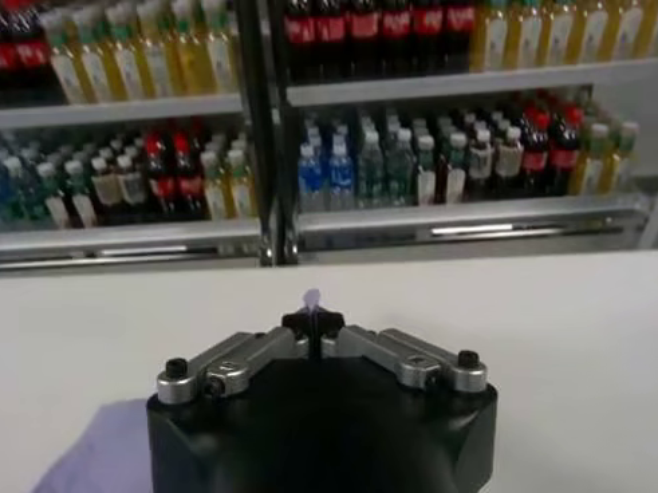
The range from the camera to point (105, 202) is 118 centimeters.
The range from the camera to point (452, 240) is 116 centimeters.
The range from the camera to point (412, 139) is 116 centimeters.
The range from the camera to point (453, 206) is 116 centimeters.
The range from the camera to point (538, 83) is 102 centimeters.
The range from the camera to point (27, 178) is 115 centimeters.
